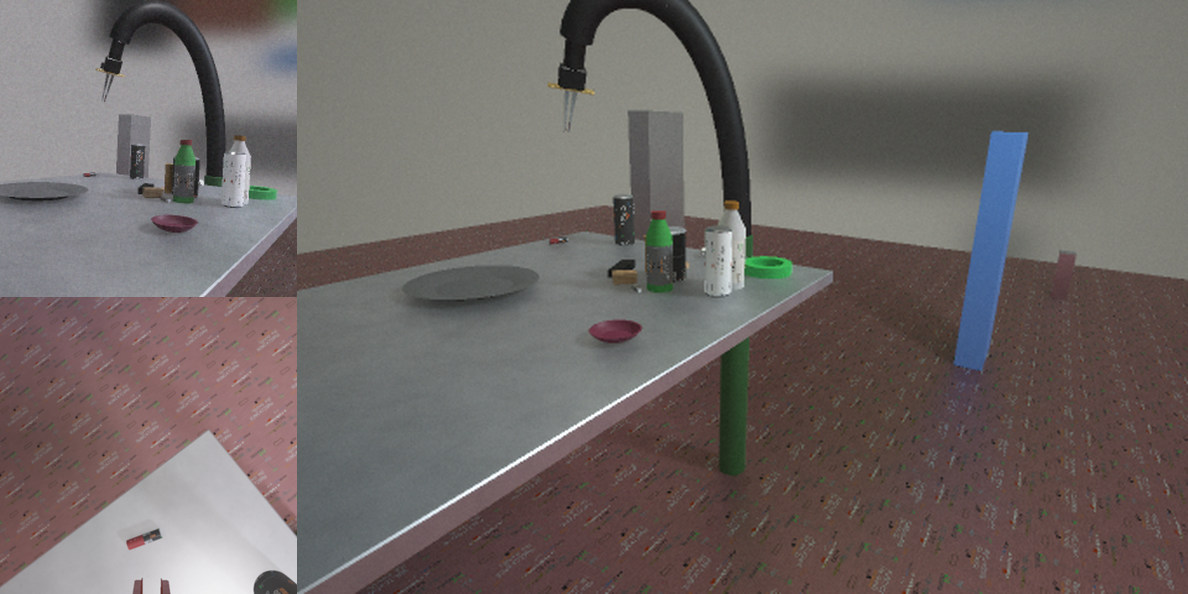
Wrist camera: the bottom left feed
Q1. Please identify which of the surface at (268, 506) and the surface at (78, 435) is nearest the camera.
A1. surface at (268, 506)

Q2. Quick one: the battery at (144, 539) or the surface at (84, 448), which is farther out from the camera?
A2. surface at (84, 448)

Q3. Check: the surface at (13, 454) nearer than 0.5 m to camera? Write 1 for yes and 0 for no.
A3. 0

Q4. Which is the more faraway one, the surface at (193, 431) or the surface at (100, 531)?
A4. surface at (193, 431)

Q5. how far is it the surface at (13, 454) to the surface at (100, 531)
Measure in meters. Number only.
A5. 1.025

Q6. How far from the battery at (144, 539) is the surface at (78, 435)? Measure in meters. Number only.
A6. 0.936

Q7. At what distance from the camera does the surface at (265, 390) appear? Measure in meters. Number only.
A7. 1.193

